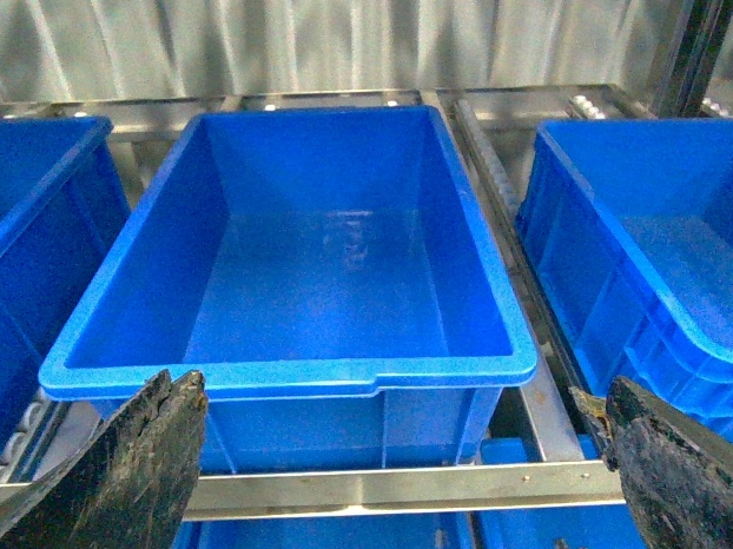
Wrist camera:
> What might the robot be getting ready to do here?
Perhaps picking or placing items in bins
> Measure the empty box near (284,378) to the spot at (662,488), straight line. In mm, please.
Somewhere around 255 millimetres.
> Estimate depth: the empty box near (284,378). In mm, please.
Maybe 310 millimetres.
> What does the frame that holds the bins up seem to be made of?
Shiny metal
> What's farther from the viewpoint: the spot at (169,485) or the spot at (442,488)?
My answer is the spot at (442,488).
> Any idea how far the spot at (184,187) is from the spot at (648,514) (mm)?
597 millimetres or so.
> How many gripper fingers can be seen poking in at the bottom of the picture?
Two
